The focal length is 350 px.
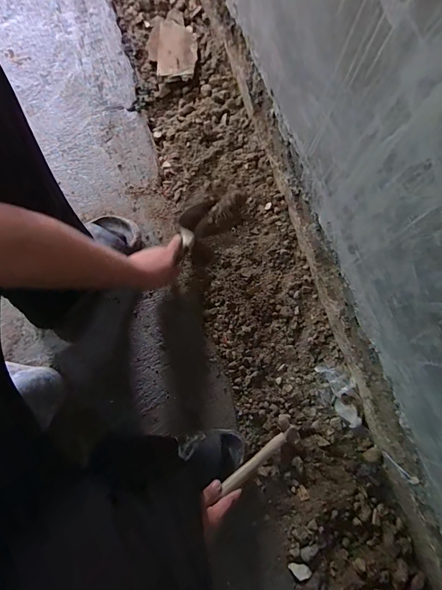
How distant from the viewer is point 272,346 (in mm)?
768

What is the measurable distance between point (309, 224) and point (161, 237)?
1.097 feet

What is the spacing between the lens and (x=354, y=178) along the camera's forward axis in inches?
19.76

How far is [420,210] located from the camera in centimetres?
39.4

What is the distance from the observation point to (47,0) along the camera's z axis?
3.063 feet

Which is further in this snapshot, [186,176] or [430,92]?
[186,176]

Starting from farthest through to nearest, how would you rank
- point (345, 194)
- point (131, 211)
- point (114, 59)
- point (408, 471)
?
point (114, 59), point (131, 211), point (408, 471), point (345, 194)

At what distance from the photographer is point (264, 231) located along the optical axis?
81.8 centimetres

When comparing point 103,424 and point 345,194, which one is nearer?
point 345,194

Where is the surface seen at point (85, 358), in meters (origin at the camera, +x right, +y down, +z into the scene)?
(-0.286, 0.135, 0.744)

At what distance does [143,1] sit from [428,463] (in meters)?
1.28

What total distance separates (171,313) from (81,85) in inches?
24.20

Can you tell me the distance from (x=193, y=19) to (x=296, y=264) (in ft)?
2.40

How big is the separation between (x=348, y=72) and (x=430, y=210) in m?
0.21

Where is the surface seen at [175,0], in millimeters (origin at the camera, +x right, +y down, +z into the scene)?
(-122, -810, 979)

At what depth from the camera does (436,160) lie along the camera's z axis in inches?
13.89

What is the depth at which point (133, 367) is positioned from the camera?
747 mm

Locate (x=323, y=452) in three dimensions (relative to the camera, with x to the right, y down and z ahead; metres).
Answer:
(0.214, 0.328, 0.704)

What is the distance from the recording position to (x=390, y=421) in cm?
64.2

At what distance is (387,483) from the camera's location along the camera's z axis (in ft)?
2.22

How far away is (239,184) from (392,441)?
648mm

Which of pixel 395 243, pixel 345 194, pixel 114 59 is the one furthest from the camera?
pixel 114 59

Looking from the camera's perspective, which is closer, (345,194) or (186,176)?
(345,194)
